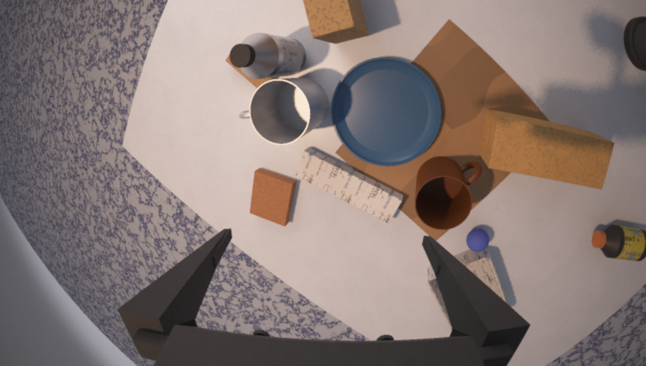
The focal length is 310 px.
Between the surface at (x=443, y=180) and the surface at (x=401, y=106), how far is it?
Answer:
134 mm.
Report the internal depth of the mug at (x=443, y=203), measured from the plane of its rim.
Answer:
91 mm.
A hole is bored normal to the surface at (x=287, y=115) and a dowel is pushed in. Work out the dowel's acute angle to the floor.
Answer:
89°.
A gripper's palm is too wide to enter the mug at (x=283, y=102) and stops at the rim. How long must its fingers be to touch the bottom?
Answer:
91 mm.
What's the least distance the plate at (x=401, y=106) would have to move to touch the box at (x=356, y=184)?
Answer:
27 mm.
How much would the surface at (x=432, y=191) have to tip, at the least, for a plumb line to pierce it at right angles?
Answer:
0°.
